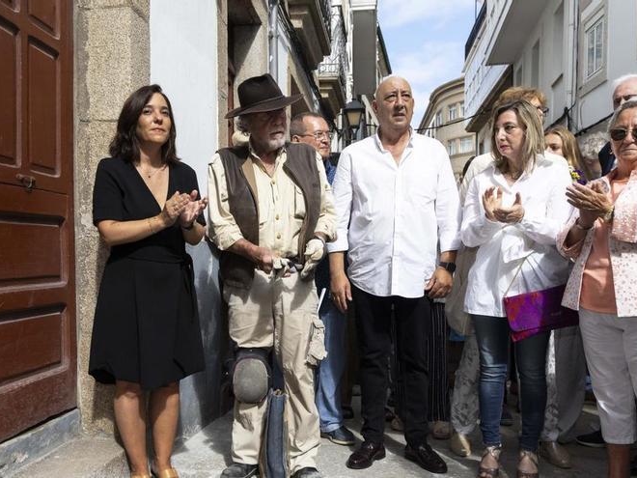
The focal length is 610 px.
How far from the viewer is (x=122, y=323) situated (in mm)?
2701

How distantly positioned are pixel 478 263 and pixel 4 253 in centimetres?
229

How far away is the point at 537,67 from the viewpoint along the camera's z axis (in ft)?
55.1

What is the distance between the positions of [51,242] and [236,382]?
1132mm

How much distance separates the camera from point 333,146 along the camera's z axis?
19.2 m

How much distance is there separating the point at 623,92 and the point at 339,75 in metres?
11.4

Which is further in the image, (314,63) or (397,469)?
(314,63)

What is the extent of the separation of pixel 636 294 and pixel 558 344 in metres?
1.09

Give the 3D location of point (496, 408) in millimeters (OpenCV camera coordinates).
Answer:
(921, 880, 3193)

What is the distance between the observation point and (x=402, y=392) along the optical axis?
12.0ft

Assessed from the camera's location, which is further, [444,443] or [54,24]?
[444,443]

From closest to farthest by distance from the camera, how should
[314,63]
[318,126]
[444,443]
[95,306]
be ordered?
[95,306] < [444,443] < [318,126] < [314,63]

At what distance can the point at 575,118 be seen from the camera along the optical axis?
487 inches

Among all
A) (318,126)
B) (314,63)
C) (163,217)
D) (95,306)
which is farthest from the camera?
(314,63)

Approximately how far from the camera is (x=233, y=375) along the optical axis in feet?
9.75

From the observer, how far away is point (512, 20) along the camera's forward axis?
1624 centimetres

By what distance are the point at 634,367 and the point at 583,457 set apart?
43.9 inches

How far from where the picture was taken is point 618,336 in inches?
111

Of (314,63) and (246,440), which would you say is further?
(314,63)

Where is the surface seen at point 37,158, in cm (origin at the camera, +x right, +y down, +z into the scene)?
(-132, -38, 282)

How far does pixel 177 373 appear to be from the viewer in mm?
2814

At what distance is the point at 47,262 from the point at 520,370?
242 cm

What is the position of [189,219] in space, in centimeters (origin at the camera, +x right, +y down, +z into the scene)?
(-56, -8, 261)
